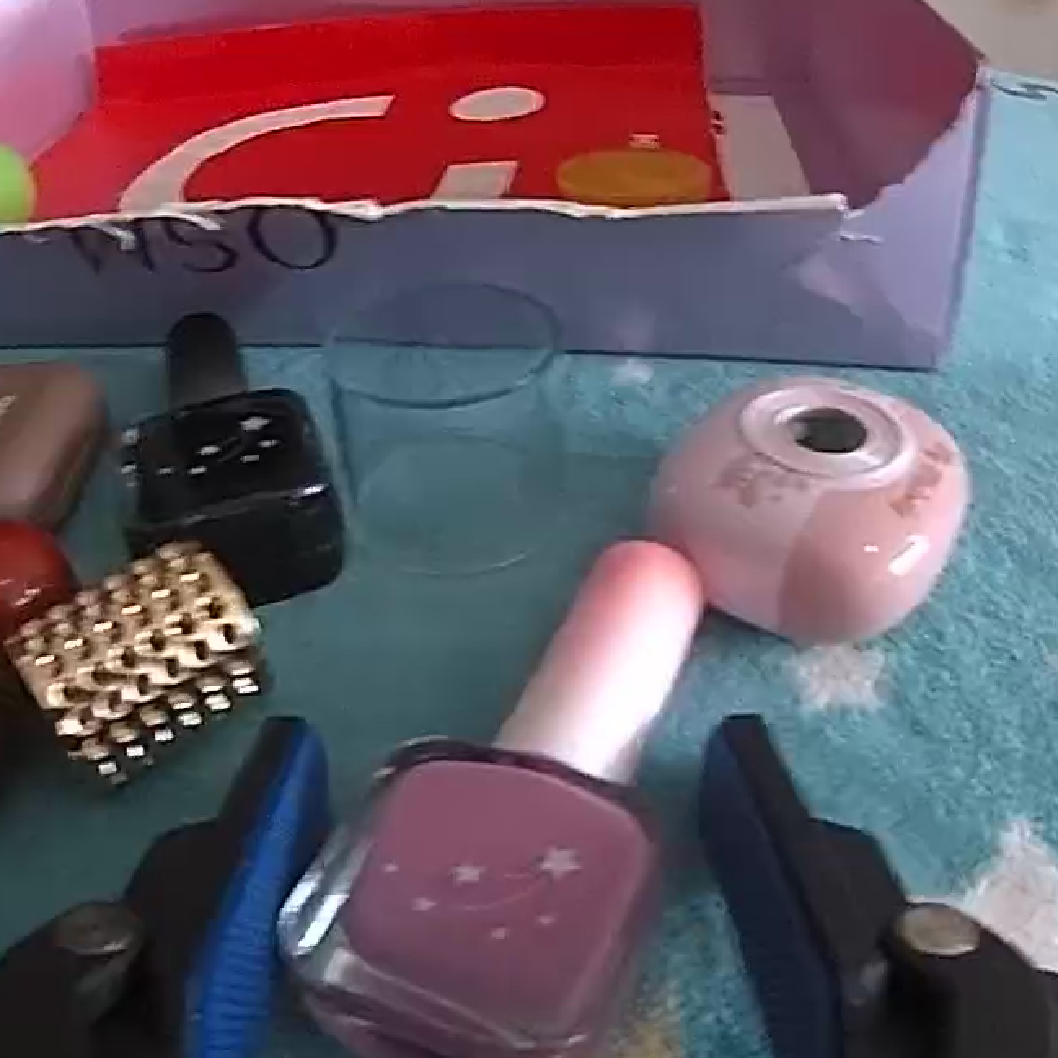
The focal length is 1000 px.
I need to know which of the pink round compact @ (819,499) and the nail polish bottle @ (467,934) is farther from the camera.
pink round compact
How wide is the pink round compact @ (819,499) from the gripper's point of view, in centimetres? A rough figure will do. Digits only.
4
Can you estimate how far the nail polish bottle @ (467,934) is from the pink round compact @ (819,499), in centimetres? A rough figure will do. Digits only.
8
